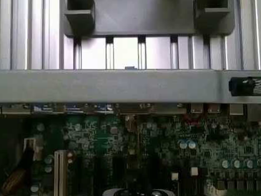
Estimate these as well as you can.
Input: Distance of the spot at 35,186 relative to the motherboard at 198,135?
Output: 18.6 cm
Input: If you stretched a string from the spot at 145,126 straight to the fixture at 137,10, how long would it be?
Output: 14.0 cm
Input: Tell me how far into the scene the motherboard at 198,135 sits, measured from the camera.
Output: 27.3 cm
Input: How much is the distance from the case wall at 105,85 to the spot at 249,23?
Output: 26.1 cm
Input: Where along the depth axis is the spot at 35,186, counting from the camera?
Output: 25.7 cm
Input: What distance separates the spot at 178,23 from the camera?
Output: 30.1 cm
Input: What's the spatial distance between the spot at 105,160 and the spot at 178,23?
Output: 18.3 cm
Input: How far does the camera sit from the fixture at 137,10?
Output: 29.9 cm
